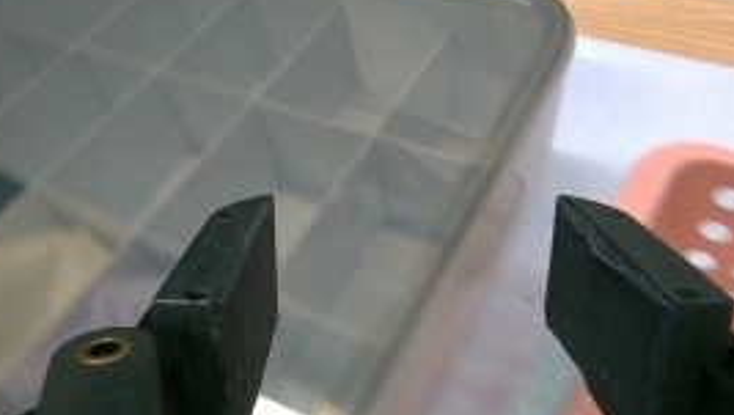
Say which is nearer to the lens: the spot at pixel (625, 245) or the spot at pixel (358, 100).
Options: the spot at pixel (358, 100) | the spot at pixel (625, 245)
the spot at pixel (625, 245)
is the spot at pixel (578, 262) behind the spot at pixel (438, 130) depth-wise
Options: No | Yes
No
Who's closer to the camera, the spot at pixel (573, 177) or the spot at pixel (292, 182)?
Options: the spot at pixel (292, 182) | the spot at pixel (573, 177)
the spot at pixel (292, 182)
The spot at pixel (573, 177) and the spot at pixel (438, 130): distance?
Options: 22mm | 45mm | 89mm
89mm
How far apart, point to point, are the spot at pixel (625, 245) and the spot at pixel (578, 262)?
9mm
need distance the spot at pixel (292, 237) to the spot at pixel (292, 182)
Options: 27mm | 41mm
27mm
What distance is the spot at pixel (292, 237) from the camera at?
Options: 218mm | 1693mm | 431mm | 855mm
218mm
